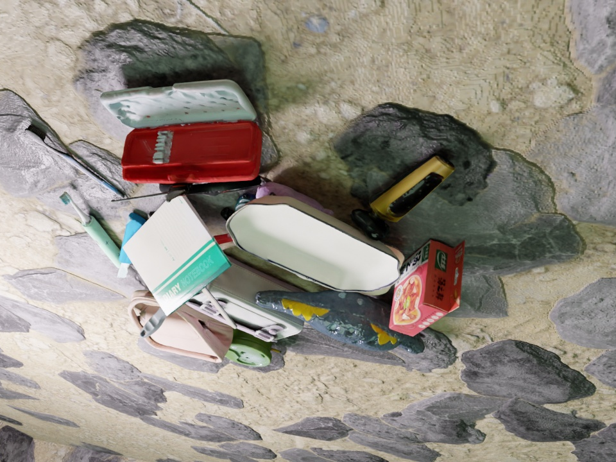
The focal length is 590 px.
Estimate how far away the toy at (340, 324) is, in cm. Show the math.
Edge pixels: (256, 293), (424, 346)
Real size across the line of sight ≈ 30.9 cm
Size in pixels = √((424 - 256)² + (346 - 293)²) = 176 px
Distance = focal length · real size / size in pixels = 590 · 30.9 / 176 = 103.6 cm
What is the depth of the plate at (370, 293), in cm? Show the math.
Edge pixels: (307, 280), (394, 247)
Real size across the line of sight ≈ 14.8 cm
Size in pixels = √((394 - 307)² + (280 - 247)²) = 93 px
Distance = focal length · real size / size in pixels = 590 · 14.8 / 93 = 93.9 cm
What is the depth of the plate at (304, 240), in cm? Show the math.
Edge pixels: (236, 209), (393, 284)
Real size across the line of sight ≈ 25.3 cm
Size in pixels = √((393 - 236)² + (284 - 209)²) = 174 px
Distance = focal length · real size / size in pixels = 590 · 25.3 / 174 = 85.8 cm
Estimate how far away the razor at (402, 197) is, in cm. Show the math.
Edge pixels: (361, 230), (440, 156)
Real size across the line of sight ≈ 14.1 cm
Size in pixels = √((440 - 361)² + (230 - 156)²) = 108 px
Distance = focal length · real size / size in pixels = 590 · 14.1 / 108 = 77.0 cm
